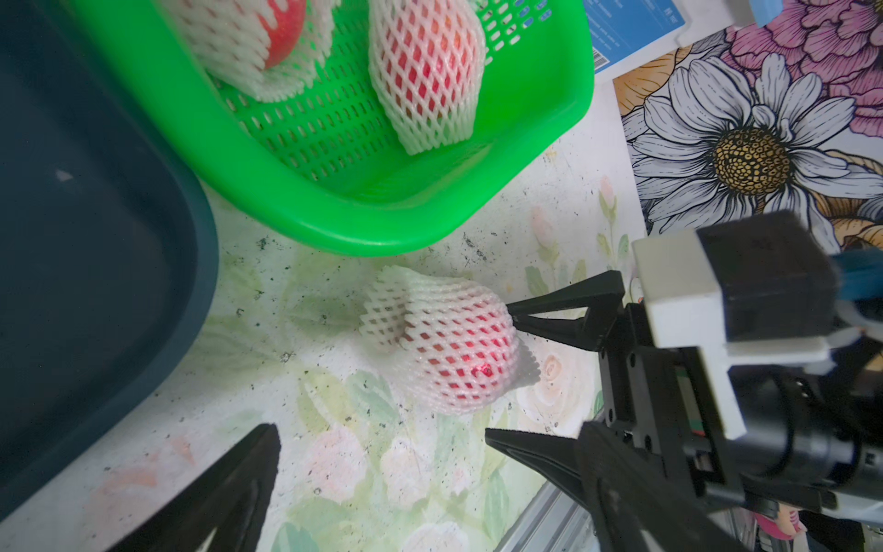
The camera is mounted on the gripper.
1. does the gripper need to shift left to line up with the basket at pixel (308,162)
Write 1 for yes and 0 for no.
1
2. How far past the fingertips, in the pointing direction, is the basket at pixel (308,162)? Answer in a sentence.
The remaining forward travel before the fingers are even with the basket at pixel (308,162) is 124 mm.
